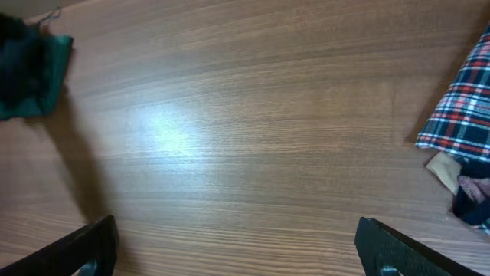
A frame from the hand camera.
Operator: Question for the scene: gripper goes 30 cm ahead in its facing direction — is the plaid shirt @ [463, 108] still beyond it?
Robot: no
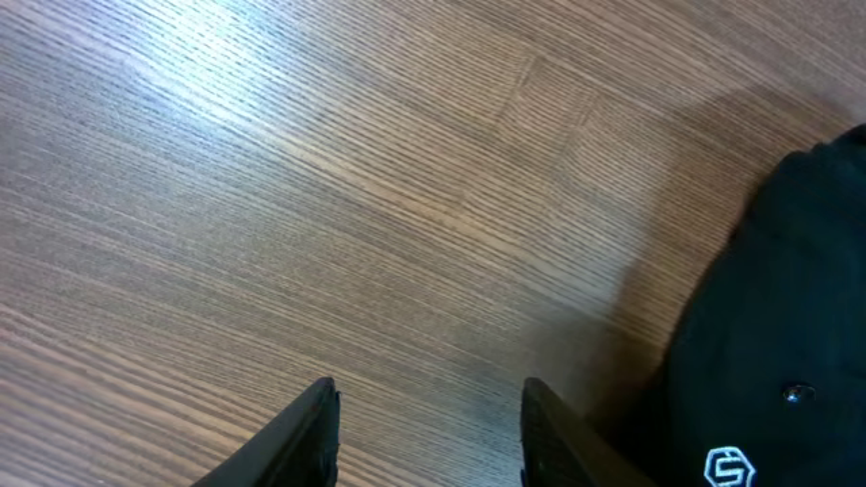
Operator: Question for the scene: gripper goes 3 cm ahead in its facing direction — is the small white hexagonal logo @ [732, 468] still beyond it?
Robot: yes
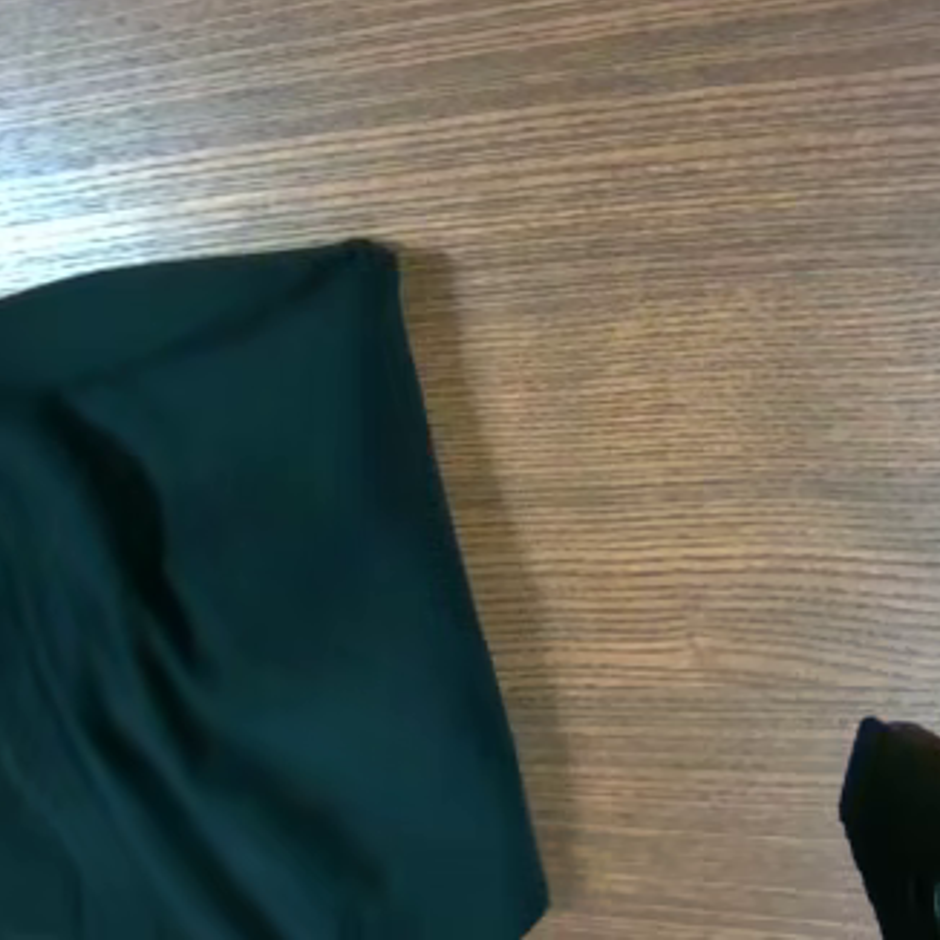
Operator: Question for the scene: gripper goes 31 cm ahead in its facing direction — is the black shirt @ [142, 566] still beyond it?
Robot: no
